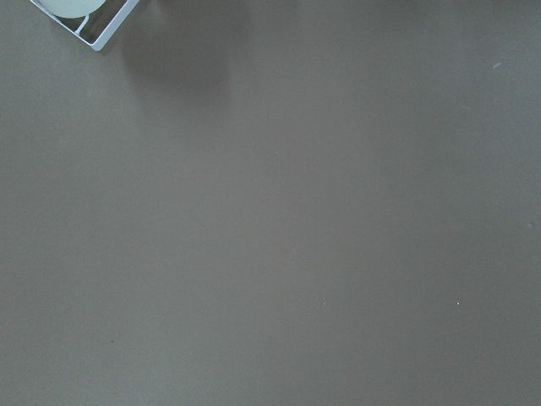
The surface at (x=127, y=232) appears at a camera distance of 41.2 cm.
The surface at (x=412, y=351) appears at a camera distance of 39.1 cm.
The surface at (x=377, y=40) lies at a distance from the surface at (x=204, y=362) of about 37.9 cm.
From where the picture was taken, the surface at (x=153, y=40) is about 42.4 cm away.
The surface at (x=291, y=71) sits 41.5 cm from the camera.
The image puts the surface at (x=356, y=125) at a depth of 40.8 cm.
The segment joining the surface at (x=291, y=71) and the surface at (x=127, y=232) has a length of 24.1 cm.
